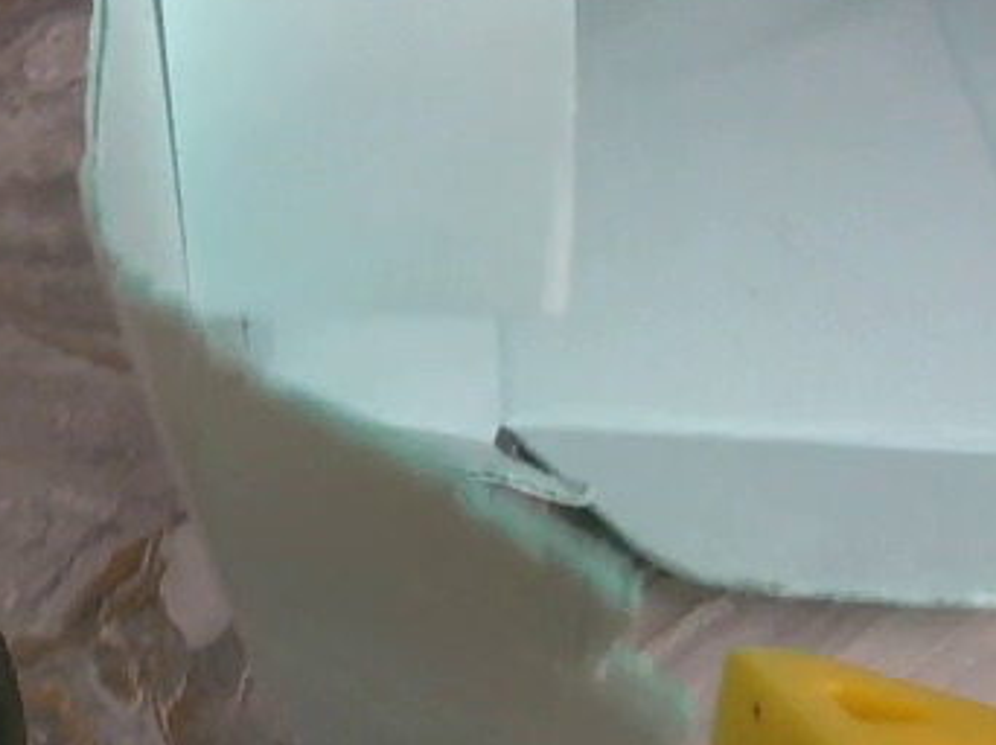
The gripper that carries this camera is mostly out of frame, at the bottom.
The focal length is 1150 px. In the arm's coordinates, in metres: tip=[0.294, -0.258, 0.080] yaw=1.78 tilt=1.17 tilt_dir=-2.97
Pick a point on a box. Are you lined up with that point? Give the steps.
Box: pixel (764, 312)
Spot straight below the gripper: (356, 713)
Offset right in the image ≈ 0.077 m
Offset up in the image ≈ 0.095 m
Image right, in the arm's axes = (cos(yaw), sin(yaw)) = (cos(1.78), sin(1.78)) = (-0.208, 0.978)
Image up, in the arm's axes = (-sin(yaw), cos(yaw)) = (-0.978, -0.208)
Move = offset right * image right + offset up * image up = 0.077 * (-0.208, 0.978) + 0.095 * (-0.978, -0.208) = (-0.109, 0.056) m
New position = tip + move = (0.294, -0.258) + (-0.109, 0.056) = (0.185, -0.202) m
Length of the move = sqrt((-0.109)^2 + 0.056^2) = 0.123 m
Lined up (within 0.02 m)? 0.123 >= 0.02, so no
